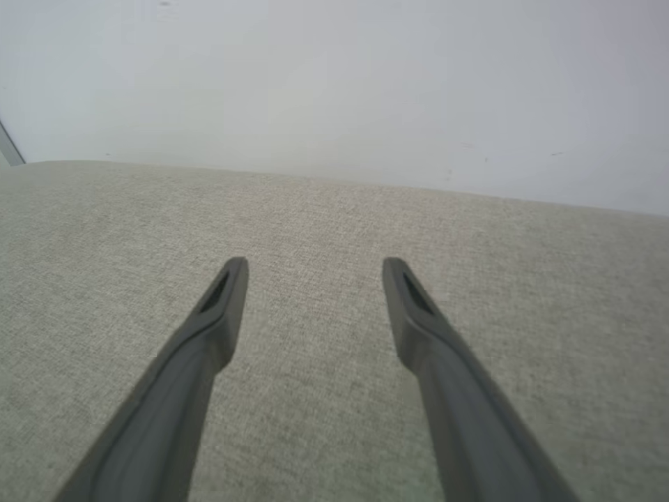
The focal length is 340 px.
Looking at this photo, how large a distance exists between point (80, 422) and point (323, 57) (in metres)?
0.415

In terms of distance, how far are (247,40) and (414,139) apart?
0.247 m

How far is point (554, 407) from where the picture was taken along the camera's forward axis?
12.6 centimetres

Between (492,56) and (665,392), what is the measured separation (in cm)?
33.5

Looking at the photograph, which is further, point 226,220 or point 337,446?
point 226,220

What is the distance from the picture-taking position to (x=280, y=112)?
460 mm

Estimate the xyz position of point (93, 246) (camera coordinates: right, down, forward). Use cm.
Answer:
(-17.4, -0.3, 23.1)

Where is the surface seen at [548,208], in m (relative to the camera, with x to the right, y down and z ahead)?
(0.153, -0.030, 0.250)

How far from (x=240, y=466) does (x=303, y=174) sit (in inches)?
17.05

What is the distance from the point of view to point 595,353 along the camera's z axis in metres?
0.143

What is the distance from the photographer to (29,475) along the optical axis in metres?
0.113

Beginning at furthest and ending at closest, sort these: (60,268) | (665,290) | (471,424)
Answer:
1. (60,268)
2. (665,290)
3. (471,424)

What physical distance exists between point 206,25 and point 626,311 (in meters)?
0.515

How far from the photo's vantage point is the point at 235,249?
217 millimetres

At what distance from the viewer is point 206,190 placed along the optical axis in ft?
1.011

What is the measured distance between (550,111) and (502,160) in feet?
0.217

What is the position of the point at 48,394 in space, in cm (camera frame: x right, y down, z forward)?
(-12.7, 6.4, 13.9)

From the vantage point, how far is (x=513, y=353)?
145 mm

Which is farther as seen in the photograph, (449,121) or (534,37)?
(449,121)

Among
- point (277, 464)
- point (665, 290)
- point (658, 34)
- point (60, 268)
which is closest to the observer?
point (277, 464)

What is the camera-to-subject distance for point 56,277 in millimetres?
204

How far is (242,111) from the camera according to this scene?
0.479 m

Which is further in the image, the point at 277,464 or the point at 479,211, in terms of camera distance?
the point at 479,211
